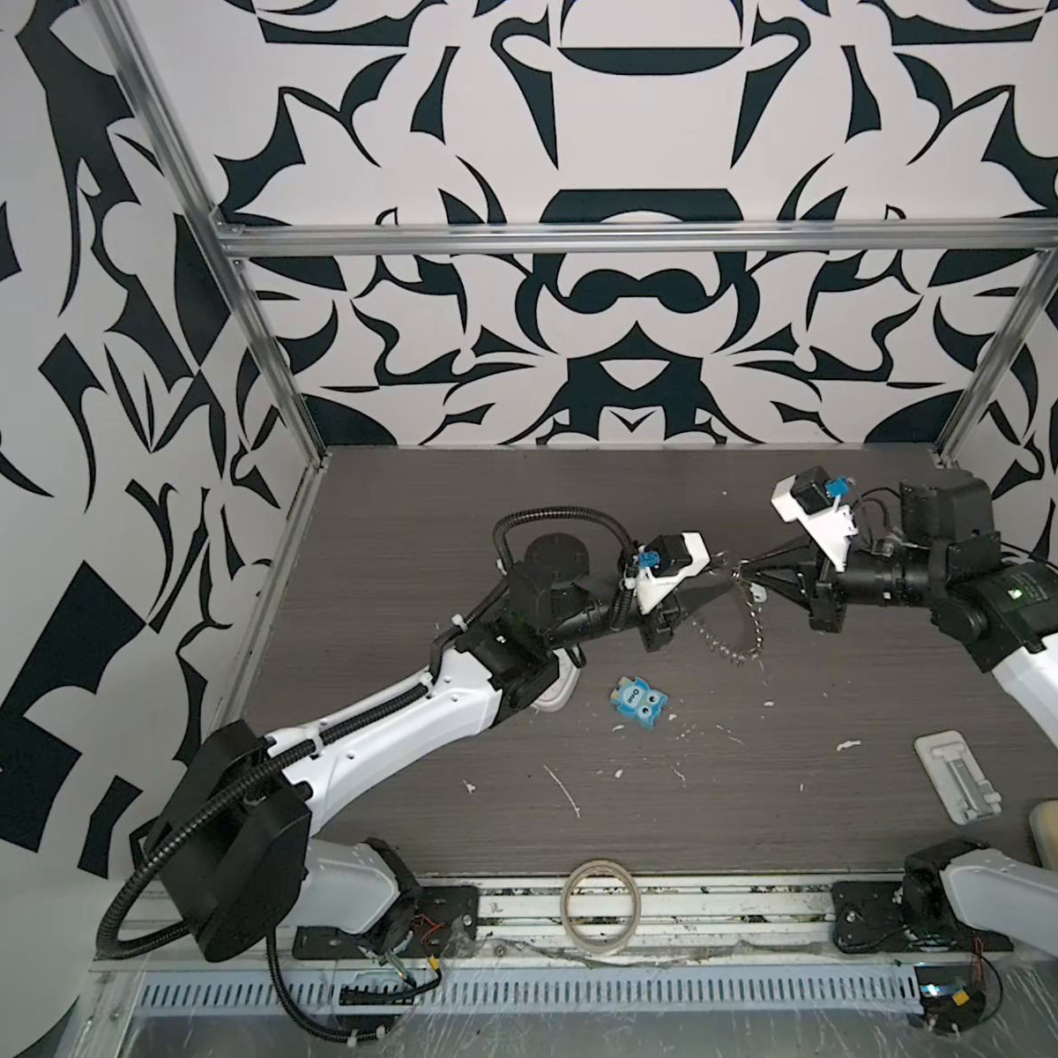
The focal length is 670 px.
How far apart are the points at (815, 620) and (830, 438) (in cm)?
73.2
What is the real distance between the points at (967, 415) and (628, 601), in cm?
90.3
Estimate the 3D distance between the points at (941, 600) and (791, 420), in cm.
75.9
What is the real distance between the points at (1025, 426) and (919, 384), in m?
0.189
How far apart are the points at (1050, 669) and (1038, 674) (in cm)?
0.9
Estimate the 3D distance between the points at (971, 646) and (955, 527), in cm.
9.4
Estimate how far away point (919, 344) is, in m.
1.113
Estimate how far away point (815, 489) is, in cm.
57.1
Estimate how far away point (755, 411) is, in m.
1.218
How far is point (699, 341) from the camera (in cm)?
111.4
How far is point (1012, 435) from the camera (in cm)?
109.6
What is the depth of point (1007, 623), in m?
0.483
